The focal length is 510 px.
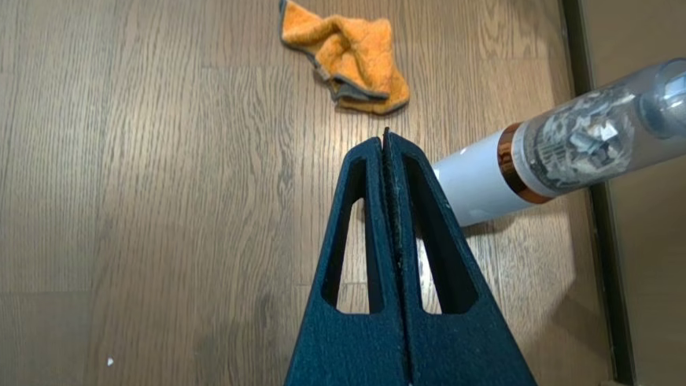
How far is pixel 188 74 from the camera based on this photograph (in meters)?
0.67

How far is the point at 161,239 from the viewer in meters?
0.63

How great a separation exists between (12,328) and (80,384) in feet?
0.37

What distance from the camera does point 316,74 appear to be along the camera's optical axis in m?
0.67

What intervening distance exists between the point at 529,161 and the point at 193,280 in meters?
0.42

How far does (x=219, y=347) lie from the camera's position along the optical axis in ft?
1.98

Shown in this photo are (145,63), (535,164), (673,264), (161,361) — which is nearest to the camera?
(535,164)

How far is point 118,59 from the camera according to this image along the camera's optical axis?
677 millimetres

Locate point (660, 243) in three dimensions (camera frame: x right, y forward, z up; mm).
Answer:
(323, 509, -51)

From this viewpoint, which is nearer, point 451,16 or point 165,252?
point 165,252

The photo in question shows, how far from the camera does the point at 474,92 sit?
0.67m

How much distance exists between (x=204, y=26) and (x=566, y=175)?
1.719ft

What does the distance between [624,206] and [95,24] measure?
2.396 feet

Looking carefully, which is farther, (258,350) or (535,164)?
(258,350)

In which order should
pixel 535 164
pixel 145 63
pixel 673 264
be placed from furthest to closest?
pixel 145 63 → pixel 673 264 → pixel 535 164

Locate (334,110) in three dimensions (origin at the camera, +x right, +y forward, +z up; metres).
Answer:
(-0.014, 0.663, 0.111)

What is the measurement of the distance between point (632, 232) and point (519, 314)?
0.16 metres

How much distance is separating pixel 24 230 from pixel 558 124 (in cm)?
63.5

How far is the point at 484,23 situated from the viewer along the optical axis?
693mm

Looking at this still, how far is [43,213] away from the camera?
2.083 feet

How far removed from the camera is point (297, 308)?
24.17 inches

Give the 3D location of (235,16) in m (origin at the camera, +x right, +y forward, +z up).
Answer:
(-0.155, 0.691, 0.249)
